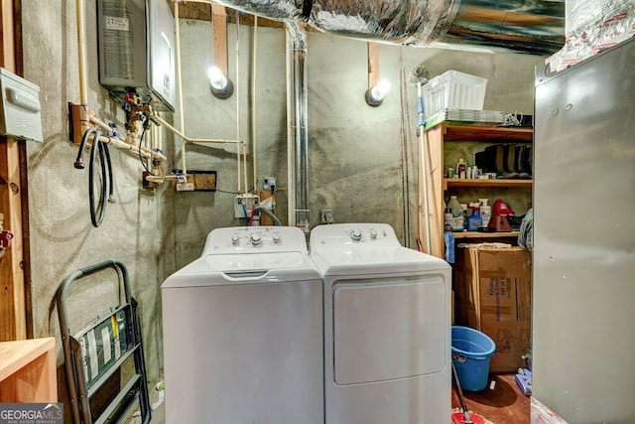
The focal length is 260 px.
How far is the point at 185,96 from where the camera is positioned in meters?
2.09

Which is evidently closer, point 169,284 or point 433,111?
point 169,284

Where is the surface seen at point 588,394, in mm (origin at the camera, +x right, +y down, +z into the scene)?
(823, 553, 774)

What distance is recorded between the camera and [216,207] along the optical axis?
2.14m

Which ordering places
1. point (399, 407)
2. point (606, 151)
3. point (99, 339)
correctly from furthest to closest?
point (399, 407)
point (99, 339)
point (606, 151)

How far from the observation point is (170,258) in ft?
6.86

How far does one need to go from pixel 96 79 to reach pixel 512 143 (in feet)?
10.2

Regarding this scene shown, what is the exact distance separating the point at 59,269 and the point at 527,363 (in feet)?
9.79

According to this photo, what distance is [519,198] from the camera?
8.08ft

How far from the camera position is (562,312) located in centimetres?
85

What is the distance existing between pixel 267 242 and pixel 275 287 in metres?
0.61

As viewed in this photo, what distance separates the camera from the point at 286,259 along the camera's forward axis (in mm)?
1521

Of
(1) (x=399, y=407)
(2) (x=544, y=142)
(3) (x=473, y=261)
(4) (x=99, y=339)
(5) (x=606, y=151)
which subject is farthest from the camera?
(3) (x=473, y=261)

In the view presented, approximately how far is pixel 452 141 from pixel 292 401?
2390mm

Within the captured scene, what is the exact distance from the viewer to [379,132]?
2.33 m

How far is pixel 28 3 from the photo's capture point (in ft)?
2.93

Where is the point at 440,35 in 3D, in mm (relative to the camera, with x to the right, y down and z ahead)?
(605, -872, 1260)

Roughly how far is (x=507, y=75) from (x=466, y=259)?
1.83m

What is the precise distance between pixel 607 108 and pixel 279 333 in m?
1.42

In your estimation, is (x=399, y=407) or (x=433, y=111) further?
(x=433, y=111)

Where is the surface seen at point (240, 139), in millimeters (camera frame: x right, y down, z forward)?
(-645, -608, 2143)

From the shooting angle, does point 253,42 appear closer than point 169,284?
No

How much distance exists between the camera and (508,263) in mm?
1997
